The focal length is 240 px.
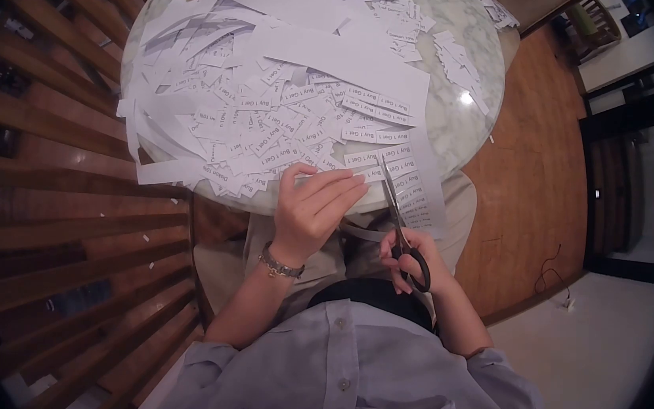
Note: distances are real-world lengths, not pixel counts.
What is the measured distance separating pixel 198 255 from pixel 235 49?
1.422ft

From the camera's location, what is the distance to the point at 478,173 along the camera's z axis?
1.023 meters

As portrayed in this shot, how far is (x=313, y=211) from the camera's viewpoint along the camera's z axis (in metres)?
0.213

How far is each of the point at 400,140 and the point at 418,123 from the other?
0.031 meters

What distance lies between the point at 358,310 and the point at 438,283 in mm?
100

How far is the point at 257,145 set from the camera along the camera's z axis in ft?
0.846

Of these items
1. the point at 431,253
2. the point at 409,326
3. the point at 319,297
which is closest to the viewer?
the point at 431,253

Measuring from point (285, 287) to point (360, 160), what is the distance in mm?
167

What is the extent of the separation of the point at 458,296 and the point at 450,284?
23 mm

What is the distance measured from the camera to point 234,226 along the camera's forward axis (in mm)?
940

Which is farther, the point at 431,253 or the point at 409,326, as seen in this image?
the point at 409,326

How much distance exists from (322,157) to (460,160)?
0.582 ft

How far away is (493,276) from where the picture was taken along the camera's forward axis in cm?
102.7

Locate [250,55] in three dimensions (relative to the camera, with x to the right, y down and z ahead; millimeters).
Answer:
(-94, -182, 249)

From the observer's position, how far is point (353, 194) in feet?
0.735

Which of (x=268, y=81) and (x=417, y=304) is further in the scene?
(x=417, y=304)

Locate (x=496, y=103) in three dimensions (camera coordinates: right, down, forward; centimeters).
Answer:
(26.0, -14.9, 28.2)

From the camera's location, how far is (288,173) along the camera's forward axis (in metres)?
0.229

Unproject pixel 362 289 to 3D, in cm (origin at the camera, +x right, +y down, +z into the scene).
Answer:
(5.3, 12.6, 34.5)

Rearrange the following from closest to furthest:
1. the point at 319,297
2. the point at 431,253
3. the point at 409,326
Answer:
1. the point at 431,253
2. the point at 409,326
3. the point at 319,297

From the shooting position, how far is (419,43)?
0.893ft

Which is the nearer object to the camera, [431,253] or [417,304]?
[431,253]

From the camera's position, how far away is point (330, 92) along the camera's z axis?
26.3cm
